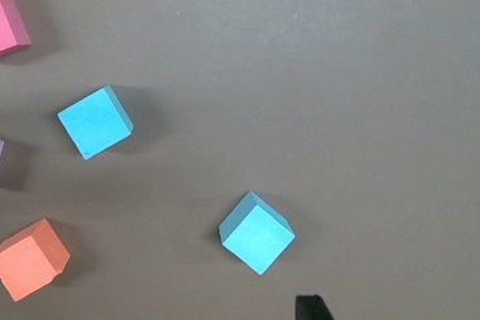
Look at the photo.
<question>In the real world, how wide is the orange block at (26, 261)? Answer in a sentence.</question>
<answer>I'd say 0.078 m.</answer>
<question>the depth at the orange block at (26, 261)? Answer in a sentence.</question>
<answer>That's 0.571 m.</answer>
